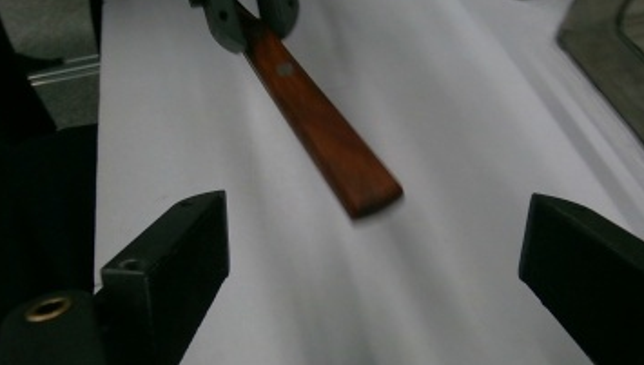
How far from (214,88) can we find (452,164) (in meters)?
0.136

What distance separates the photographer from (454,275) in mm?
160

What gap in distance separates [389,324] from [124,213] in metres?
0.130

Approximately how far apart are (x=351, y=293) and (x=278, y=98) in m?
0.082

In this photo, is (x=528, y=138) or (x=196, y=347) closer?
(x=196, y=347)

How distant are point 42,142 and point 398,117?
0.911 feet

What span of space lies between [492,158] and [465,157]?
13 millimetres

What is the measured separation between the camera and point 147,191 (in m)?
0.192

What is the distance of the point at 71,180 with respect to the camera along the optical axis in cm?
28.7

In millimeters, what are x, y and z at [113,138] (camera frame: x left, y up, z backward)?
(110, 23, -210)

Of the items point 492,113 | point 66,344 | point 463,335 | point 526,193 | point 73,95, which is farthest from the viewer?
point 73,95

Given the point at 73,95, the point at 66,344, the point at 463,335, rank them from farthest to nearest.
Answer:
the point at 73,95, the point at 463,335, the point at 66,344

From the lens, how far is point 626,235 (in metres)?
0.074

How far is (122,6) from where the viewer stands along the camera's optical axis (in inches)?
10.60

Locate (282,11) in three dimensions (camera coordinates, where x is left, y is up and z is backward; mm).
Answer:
(14, 62, -144)

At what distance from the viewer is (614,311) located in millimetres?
69

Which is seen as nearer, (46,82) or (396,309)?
(396,309)

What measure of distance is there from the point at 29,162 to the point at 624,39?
1.243 ft

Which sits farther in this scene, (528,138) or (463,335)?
(528,138)

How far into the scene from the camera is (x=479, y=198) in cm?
17.7

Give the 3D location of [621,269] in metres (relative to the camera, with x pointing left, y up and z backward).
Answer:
(-0.053, -0.015, -0.068)

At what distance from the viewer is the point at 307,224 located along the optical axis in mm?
177

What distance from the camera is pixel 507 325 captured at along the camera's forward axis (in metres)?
0.149
